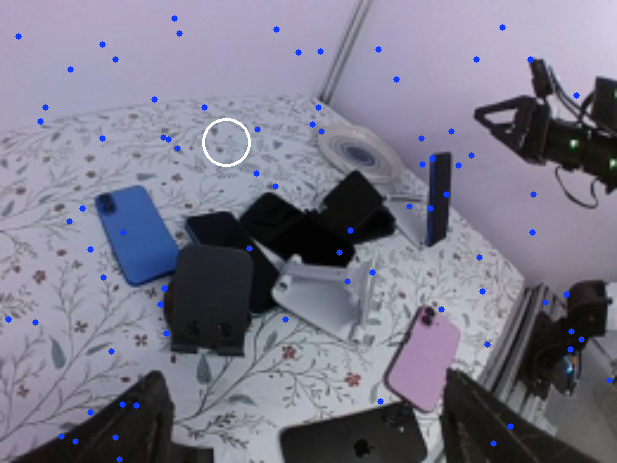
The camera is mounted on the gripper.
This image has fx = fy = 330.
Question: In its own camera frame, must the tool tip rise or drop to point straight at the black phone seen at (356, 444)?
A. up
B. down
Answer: B.

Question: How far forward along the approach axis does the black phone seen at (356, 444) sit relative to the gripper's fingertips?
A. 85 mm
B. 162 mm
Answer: A.

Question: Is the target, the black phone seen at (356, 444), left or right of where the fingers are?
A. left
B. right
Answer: B.

